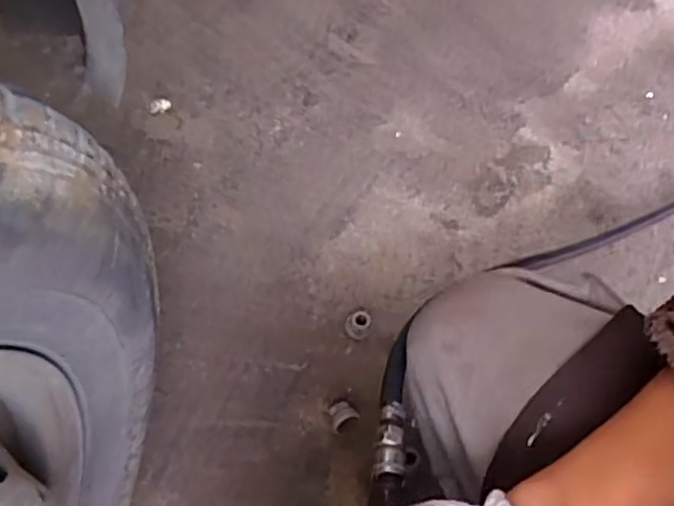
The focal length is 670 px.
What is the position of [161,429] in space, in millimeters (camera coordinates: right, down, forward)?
(-187, 187, 710)

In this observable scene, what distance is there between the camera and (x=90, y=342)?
1.200ft

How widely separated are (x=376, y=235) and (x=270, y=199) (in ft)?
0.483

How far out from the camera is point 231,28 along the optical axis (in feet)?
3.339

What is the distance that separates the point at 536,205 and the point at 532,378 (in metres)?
0.499

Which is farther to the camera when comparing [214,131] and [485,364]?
[214,131]

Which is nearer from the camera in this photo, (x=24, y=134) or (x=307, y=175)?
(x=24, y=134)

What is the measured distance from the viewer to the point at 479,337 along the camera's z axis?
449 millimetres

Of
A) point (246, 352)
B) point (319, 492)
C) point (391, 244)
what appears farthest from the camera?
point (391, 244)

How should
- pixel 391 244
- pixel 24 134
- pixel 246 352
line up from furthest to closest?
pixel 391 244 → pixel 246 352 → pixel 24 134

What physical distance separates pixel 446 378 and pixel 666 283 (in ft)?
1.669

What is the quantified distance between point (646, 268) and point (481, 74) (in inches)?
14.54

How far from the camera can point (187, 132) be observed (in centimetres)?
91.4

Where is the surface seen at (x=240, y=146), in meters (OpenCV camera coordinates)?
(-0.131, -0.145, 0.912)

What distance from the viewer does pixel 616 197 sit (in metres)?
0.908

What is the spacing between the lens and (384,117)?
3.119 feet

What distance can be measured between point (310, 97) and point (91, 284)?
0.684m

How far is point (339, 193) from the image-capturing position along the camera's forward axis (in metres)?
0.882

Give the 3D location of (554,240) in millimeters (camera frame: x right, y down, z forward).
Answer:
(284, -16, 870)

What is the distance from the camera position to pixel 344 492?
682 millimetres

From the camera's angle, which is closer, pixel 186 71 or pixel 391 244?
pixel 391 244

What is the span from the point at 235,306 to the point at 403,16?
1.892ft

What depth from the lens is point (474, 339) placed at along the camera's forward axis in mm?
449
